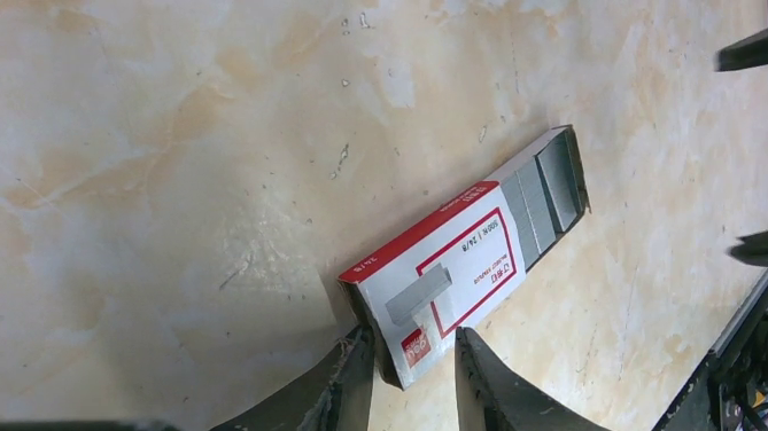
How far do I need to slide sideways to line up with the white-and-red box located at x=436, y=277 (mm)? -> 8 right
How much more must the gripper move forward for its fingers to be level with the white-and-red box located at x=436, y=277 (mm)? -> 17
